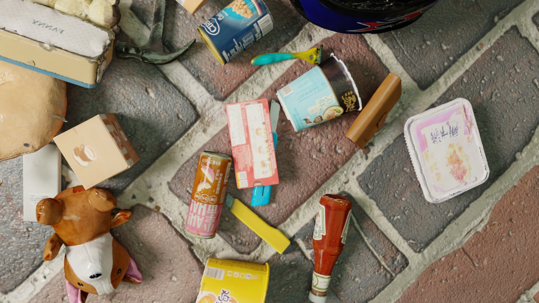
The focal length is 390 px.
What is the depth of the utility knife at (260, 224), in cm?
72.4
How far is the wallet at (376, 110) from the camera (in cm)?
69.1
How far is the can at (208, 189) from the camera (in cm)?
67.9
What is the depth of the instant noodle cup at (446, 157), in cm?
74.1
